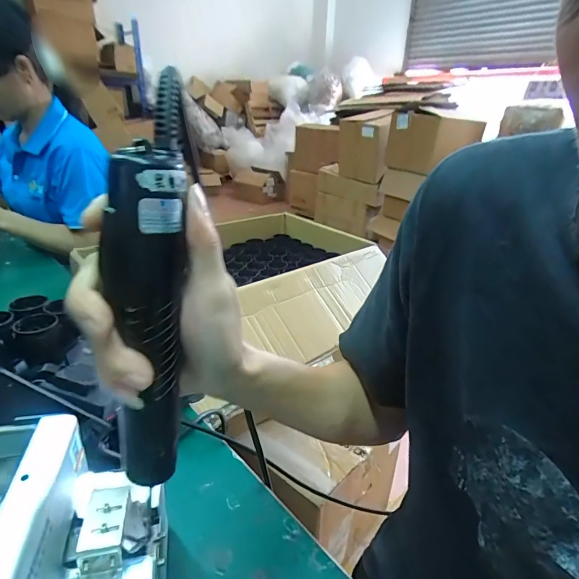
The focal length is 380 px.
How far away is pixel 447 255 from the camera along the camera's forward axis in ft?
0.82

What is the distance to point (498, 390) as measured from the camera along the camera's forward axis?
0.752 feet

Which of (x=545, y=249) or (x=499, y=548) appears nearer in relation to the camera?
(x=545, y=249)

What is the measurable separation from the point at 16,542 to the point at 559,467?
309mm

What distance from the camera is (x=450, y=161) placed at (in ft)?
0.86

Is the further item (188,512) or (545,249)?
(188,512)

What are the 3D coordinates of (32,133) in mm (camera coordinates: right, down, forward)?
(-649, -394, 962)

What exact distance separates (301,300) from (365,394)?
1.343 feet

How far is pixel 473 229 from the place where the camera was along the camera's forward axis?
9.17 inches

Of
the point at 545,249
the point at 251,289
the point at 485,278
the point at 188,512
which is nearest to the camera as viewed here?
the point at 545,249

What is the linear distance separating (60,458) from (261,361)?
0.15m

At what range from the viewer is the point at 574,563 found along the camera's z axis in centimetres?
21.0

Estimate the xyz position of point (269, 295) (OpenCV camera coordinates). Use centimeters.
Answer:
(-3.8, 1.2, 74.0)

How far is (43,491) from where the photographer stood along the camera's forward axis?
237 millimetres

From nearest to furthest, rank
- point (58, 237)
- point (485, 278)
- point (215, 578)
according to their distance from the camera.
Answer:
point (485, 278), point (215, 578), point (58, 237)

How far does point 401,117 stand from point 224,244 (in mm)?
1811

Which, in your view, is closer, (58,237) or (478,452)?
(478,452)

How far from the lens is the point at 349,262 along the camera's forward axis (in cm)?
88.8

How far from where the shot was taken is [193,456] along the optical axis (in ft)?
1.38

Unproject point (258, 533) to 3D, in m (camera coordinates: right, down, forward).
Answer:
(-0.029, 0.226, 0.352)

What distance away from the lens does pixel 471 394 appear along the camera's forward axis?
0.24 meters

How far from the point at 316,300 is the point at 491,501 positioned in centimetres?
55.9

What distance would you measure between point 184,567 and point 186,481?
0.284 feet
